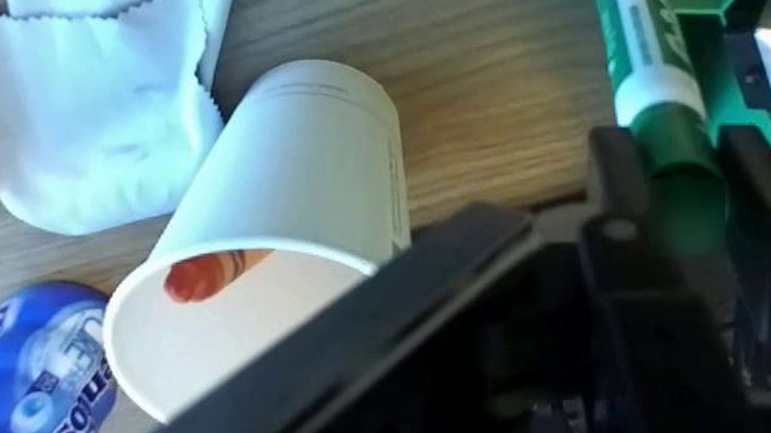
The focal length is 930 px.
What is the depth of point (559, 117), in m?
0.340
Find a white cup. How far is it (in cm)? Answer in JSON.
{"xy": [299, 192], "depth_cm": 24.9}
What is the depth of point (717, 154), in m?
0.163
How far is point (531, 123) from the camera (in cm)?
34.2
